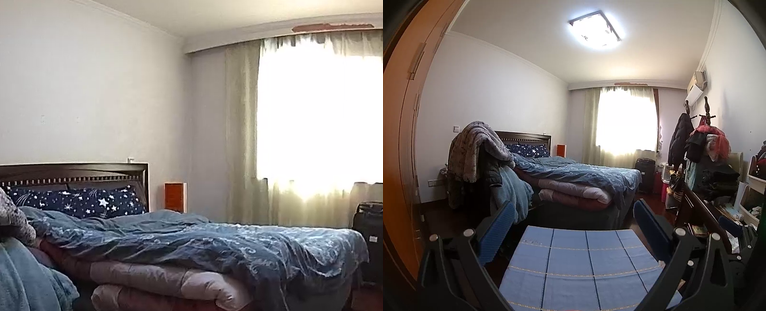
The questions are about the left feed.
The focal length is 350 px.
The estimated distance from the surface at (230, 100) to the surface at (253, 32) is 0.8 m.
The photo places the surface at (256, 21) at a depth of 3.6 m.
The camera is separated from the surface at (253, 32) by 3.7 m.
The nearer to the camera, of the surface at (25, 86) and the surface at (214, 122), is the surface at (25, 86).
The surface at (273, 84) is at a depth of 3.6 m.
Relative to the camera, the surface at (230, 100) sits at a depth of 3.8 m.
